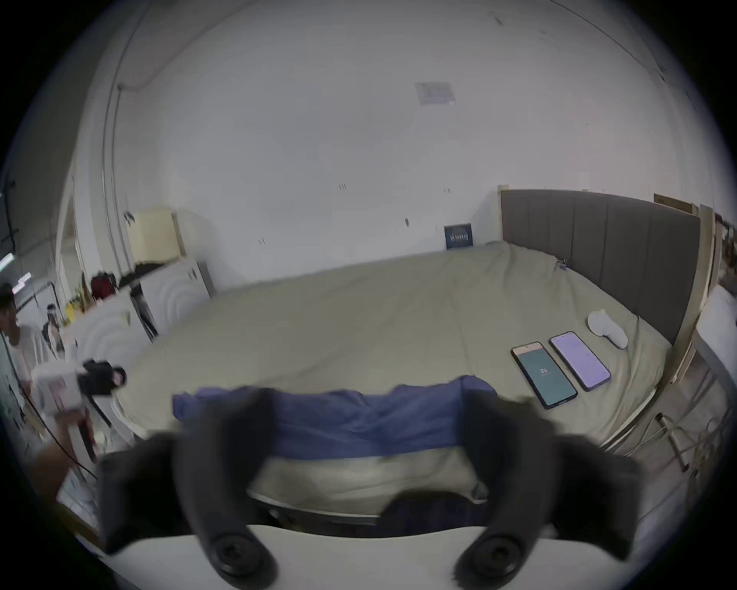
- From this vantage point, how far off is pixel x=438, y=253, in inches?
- 43.3 inches
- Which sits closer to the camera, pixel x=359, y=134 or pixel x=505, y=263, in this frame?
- pixel x=505, y=263
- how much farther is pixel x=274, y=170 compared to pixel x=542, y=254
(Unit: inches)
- 18.9 inches
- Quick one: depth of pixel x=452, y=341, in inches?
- 18.5 inches
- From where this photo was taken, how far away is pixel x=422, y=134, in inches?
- 40.3 inches
